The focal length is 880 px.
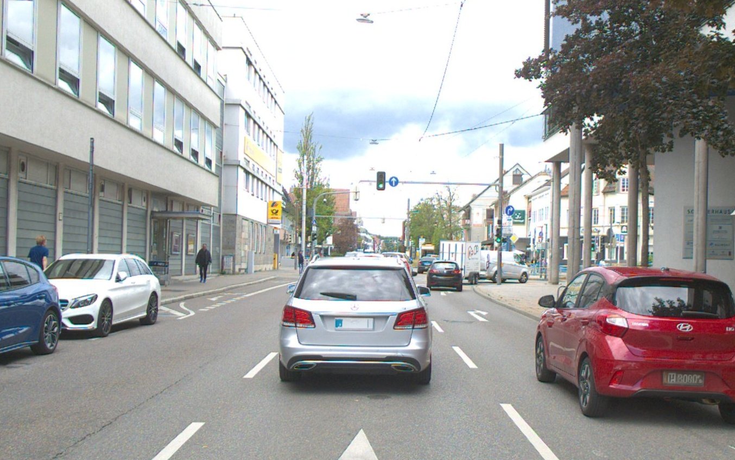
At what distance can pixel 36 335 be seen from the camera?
12.8 metres

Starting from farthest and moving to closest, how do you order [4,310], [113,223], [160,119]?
1. [160,119]
2. [113,223]
3. [4,310]

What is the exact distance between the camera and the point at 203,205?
150 ft

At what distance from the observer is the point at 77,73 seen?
2538 cm

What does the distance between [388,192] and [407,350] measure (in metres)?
41.3

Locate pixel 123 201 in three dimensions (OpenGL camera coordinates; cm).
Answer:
(-910, 101, -3284)

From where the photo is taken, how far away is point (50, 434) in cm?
738

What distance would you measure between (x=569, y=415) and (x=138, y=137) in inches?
988

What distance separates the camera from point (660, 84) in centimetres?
1705

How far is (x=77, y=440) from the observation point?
23.4 ft

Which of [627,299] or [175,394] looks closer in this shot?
[627,299]

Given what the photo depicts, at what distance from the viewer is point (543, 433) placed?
25.2 ft

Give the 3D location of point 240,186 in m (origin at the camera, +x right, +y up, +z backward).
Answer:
(-7.82, 2.54, -53.98)

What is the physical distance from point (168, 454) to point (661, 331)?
4493 millimetres

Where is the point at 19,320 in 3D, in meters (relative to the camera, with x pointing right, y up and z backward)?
(-4.85, -1.21, -12.27)

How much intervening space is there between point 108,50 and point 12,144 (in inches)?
339

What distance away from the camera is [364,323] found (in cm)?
949

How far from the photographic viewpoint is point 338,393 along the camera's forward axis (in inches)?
382

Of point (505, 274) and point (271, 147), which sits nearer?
point (505, 274)

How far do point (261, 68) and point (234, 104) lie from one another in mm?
9902

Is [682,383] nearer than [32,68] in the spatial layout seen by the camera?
Yes

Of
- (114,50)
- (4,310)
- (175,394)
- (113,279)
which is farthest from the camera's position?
(114,50)

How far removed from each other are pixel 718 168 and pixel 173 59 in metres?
21.4
